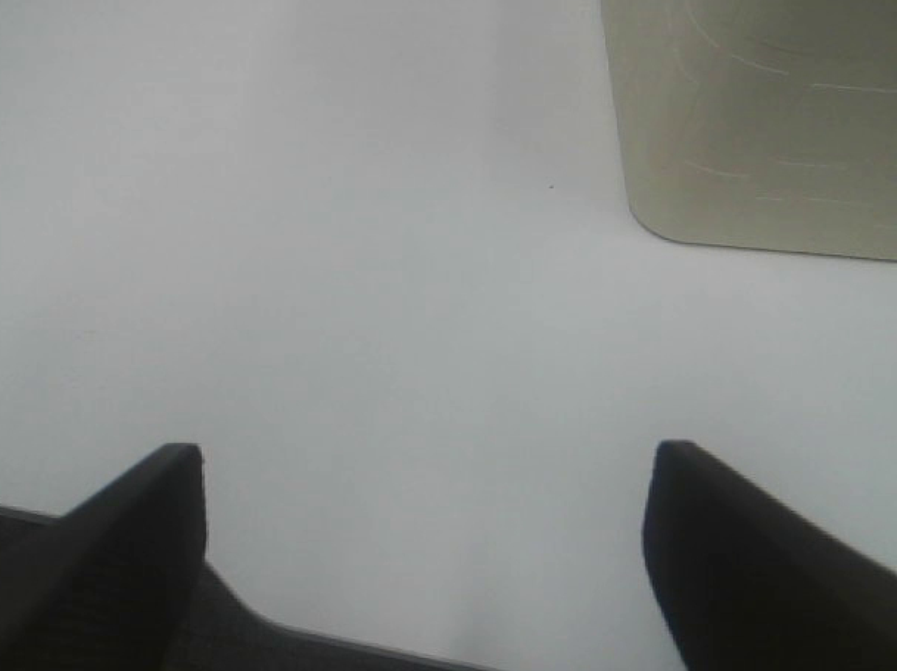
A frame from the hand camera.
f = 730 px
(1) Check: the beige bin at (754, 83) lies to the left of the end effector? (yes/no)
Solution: no
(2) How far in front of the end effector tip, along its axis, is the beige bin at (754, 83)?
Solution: 9.2 in
